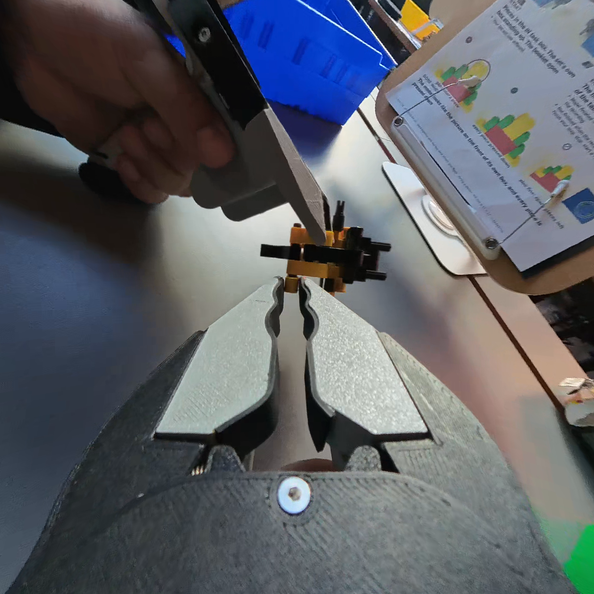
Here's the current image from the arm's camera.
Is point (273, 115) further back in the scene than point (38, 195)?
No
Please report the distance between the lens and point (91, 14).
123 millimetres
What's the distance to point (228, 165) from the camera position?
142 millimetres
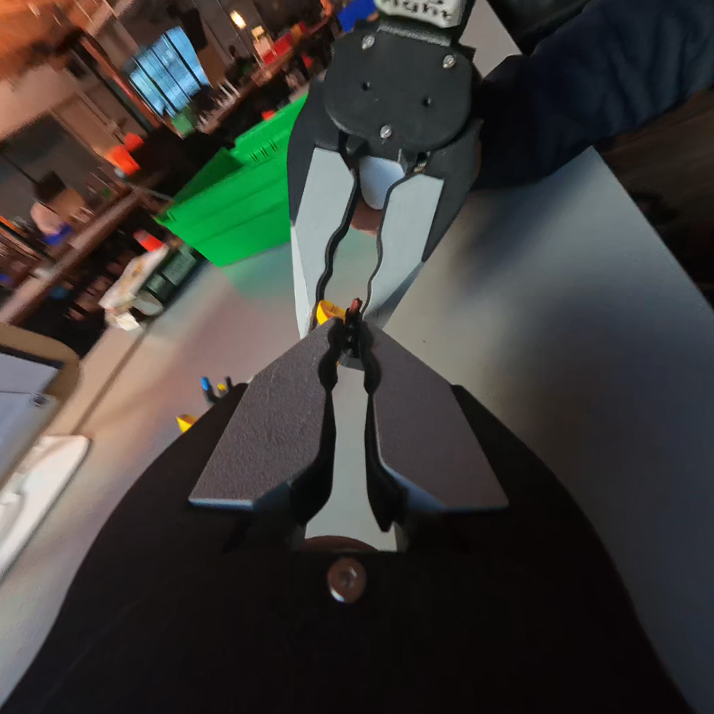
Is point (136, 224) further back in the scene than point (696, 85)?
Yes
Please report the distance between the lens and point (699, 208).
979 millimetres
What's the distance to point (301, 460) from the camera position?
73 millimetres
